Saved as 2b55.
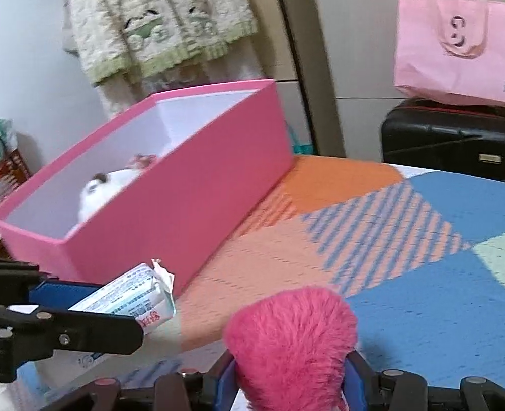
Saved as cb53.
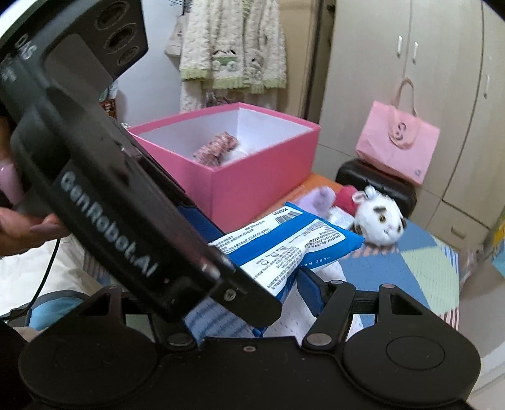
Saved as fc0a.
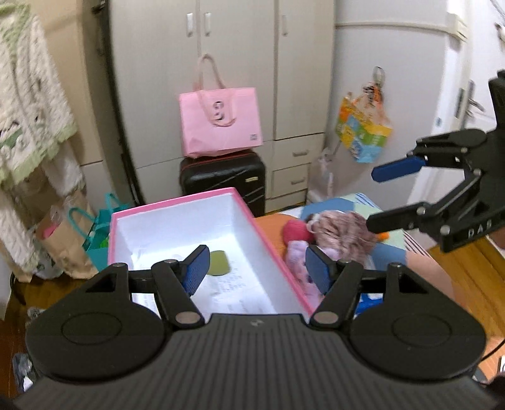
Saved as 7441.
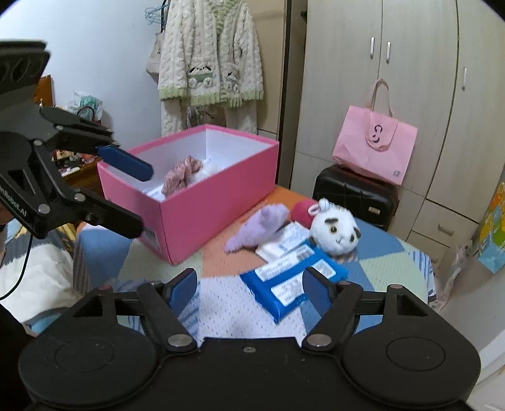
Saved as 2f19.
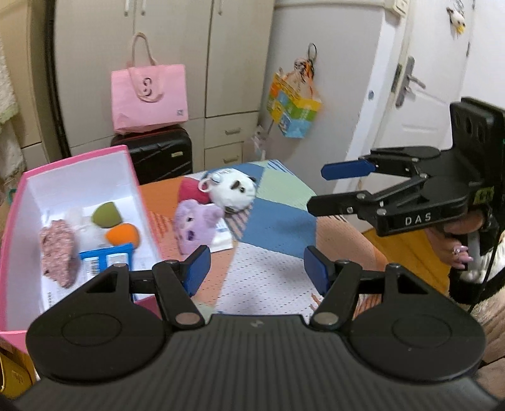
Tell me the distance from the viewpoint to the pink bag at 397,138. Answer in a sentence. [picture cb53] Looking through the camera, the pink bag at 397,138 is about 752 mm away.
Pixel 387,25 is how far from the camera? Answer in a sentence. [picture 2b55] The range from the camera to pixel 387,25 is 883 mm.
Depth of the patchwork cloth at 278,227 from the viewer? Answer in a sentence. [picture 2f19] The distance from the camera to the patchwork cloth at 278,227 is 404 mm.
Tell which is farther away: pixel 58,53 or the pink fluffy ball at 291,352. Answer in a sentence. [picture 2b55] Depth comparison of pixel 58,53 and the pink fluffy ball at 291,352: the farther is pixel 58,53.
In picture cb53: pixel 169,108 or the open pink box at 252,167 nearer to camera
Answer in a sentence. Of pixel 169,108 and the open pink box at 252,167, nearest the camera position is the open pink box at 252,167.
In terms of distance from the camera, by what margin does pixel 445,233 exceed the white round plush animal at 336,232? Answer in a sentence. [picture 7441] How much farther pixel 445,233 is than the white round plush animal at 336,232 from the camera: 523 mm.
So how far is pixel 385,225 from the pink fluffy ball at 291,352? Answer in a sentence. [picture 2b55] The actual distance between pixel 385,225 and the pink fluffy ball at 291,352 is close to 215 mm.
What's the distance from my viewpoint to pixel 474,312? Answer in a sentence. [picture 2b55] Seen from the camera, pixel 474,312 lies at a depth of 215 mm.
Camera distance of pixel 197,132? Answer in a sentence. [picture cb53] From the lens, pixel 197,132 is about 431 mm away.
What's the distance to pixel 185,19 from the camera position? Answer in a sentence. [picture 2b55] The z-distance from the camera to pixel 185,19 is 1018 mm.
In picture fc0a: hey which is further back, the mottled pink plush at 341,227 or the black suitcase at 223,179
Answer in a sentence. Of the mottled pink plush at 341,227 and the black suitcase at 223,179, the one with the larger depth is the black suitcase.
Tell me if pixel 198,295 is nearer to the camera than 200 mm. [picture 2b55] no
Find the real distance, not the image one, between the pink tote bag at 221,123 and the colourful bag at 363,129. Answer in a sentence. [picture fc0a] Measured point to point, the pink tote bag at 221,123 and the colourful bag at 363,129 are 572 mm apart.
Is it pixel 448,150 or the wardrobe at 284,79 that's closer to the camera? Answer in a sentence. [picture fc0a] Between pixel 448,150 and the wardrobe at 284,79, the lens is nearest to pixel 448,150.
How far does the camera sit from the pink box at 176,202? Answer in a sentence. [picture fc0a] Seen from the camera, the pink box at 176,202 lies at a depth of 353 mm.
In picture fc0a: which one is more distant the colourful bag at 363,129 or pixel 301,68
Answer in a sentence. Out of the colourful bag at 363,129 and pixel 301,68, the one further from the camera is pixel 301,68.
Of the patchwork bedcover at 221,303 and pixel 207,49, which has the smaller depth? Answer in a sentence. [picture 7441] Of the patchwork bedcover at 221,303 and pixel 207,49, the camera is closer to the patchwork bedcover at 221,303.
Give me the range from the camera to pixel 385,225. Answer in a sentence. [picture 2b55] Pixel 385,225 is at a depth of 312 mm.
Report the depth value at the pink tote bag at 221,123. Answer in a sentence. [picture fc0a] The camera is separated from the pink tote bag at 221,123 by 889 mm.
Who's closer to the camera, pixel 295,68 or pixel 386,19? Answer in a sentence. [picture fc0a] For pixel 295,68 versus pixel 386,19, closer to the camera is pixel 386,19.
